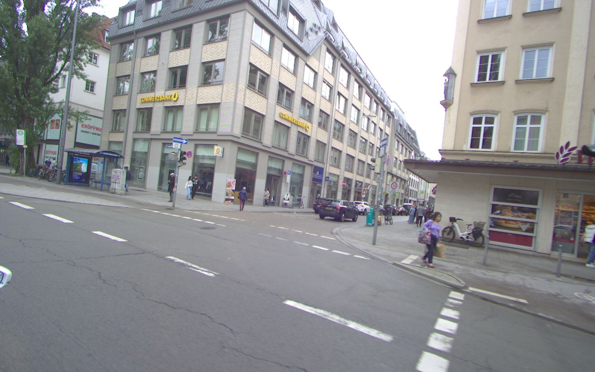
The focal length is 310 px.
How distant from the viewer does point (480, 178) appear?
568 inches

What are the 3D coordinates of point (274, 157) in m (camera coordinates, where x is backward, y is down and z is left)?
(-28.03, -3.27, 2.28)

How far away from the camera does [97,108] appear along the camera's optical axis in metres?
39.3

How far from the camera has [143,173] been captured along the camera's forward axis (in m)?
29.0

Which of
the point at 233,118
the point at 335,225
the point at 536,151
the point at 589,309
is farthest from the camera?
the point at 233,118

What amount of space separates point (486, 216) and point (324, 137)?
76.7 ft

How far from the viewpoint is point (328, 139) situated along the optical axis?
36.4m

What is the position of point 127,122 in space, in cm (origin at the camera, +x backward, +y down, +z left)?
(-2995, -674, 1681)

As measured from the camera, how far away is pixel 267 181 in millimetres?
28508

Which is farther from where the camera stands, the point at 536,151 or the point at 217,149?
the point at 217,149

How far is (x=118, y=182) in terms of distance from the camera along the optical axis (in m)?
19.6

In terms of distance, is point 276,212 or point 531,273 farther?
point 276,212

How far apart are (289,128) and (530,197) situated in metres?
20.5

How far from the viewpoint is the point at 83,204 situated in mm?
13443

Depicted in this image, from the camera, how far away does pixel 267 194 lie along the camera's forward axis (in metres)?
26.7

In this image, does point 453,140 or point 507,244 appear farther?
point 453,140

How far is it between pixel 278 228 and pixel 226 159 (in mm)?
12226

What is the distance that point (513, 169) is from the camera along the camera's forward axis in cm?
1268

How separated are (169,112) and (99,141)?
1884 centimetres

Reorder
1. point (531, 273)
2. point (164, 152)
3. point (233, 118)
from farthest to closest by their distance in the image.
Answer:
1. point (164, 152)
2. point (233, 118)
3. point (531, 273)

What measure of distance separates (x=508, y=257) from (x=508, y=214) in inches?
112

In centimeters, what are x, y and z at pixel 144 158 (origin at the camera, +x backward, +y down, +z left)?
(-2895, -329, 1460)

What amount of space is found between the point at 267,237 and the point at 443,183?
389 inches
